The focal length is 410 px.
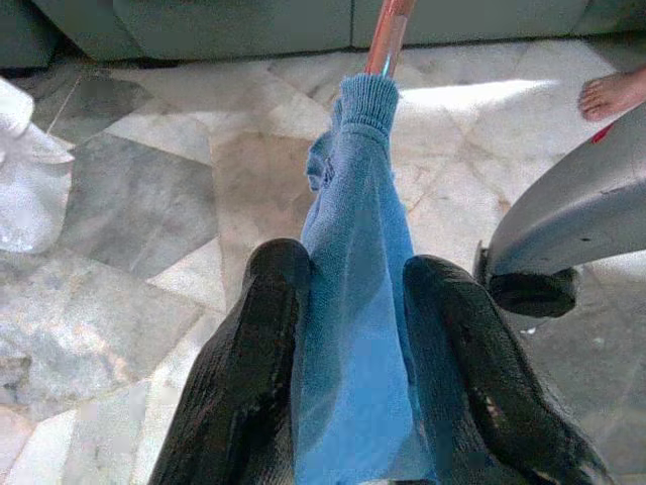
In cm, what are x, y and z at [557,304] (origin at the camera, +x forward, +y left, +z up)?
(39.5, -23.2, -6.1)

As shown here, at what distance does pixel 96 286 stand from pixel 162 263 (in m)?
0.141

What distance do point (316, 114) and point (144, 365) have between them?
684 millimetres

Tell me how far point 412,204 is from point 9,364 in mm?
875

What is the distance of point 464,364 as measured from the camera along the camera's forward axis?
0.206 ft

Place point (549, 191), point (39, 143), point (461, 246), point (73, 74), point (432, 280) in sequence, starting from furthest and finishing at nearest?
point (73, 74), point (461, 246), point (39, 143), point (549, 191), point (432, 280)

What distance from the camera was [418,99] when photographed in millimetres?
1021

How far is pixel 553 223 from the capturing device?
331mm

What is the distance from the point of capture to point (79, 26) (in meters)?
0.968

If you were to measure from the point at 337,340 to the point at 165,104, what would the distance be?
43.47 inches

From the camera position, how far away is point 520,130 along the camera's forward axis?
96.5cm

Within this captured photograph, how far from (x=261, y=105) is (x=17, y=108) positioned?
533mm

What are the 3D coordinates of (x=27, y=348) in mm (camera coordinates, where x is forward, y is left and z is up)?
(793, 584, -208)

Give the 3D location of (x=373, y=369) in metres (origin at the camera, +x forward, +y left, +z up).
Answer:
(0.104, -0.013, -0.033)

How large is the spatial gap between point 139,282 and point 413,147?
2.239 ft

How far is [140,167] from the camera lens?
96.5cm

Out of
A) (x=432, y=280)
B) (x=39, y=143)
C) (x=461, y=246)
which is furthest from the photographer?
(x=461, y=246)

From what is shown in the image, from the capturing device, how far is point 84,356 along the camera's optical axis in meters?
0.779

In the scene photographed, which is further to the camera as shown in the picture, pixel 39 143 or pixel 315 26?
pixel 315 26

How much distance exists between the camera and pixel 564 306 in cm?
39.6

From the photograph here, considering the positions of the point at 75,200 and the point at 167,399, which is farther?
the point at 75,200

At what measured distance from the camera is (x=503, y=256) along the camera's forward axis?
400mm
